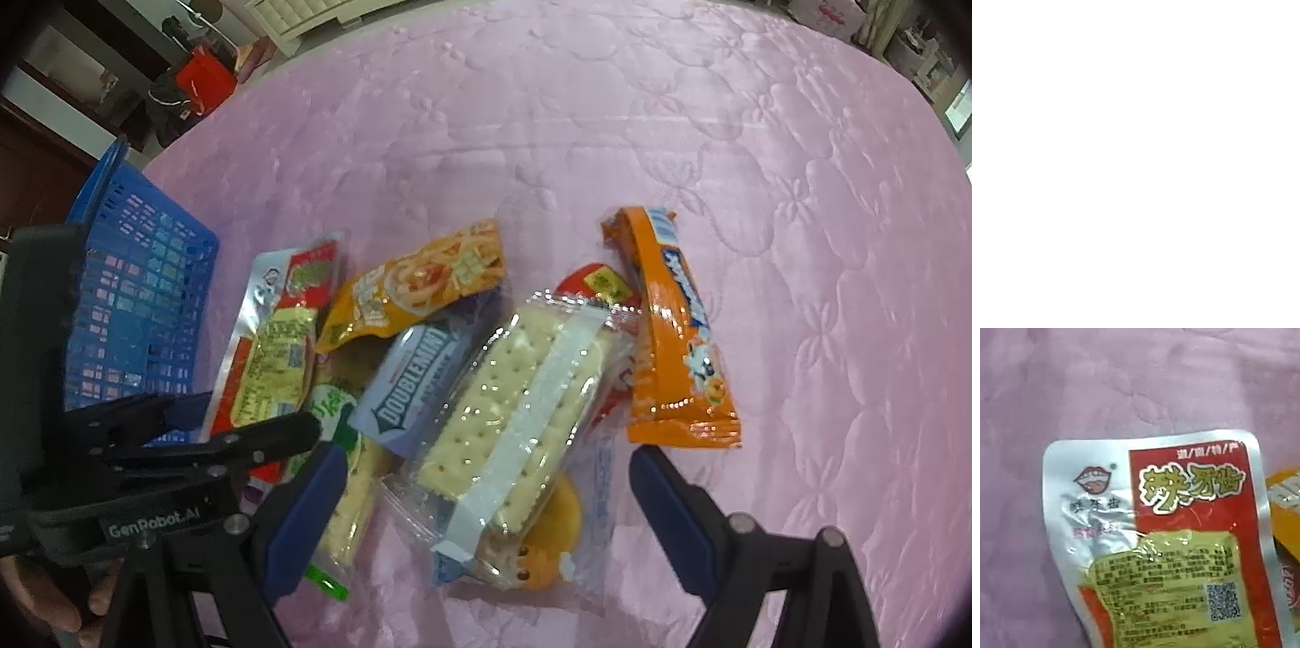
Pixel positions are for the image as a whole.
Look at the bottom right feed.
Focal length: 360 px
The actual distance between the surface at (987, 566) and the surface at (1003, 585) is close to 9 millimetres.
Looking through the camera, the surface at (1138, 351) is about 146 millimetres away.
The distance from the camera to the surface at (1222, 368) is 144 millimetres.
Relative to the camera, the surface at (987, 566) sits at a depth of 115 millimetres.
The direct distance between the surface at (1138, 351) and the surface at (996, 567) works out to 100 millimetres.
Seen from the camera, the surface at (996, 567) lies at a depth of 115 millimetres.
